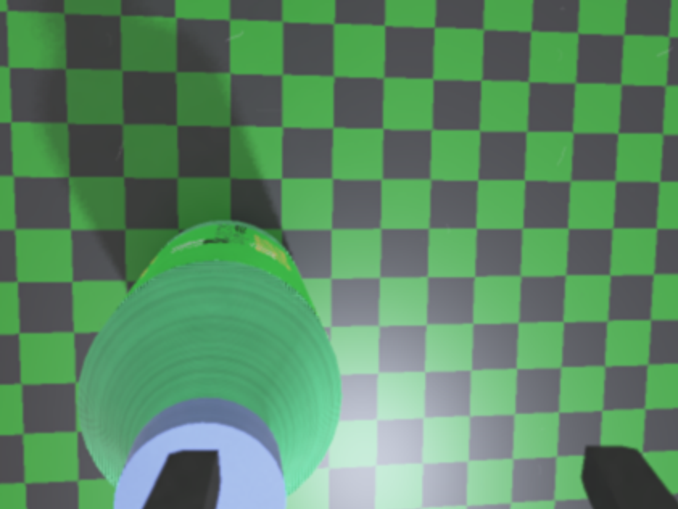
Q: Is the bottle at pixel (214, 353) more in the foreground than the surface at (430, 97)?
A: Yes.
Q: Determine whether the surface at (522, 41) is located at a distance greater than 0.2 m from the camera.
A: Yes.
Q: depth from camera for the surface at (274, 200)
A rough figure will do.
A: 0.30 m.
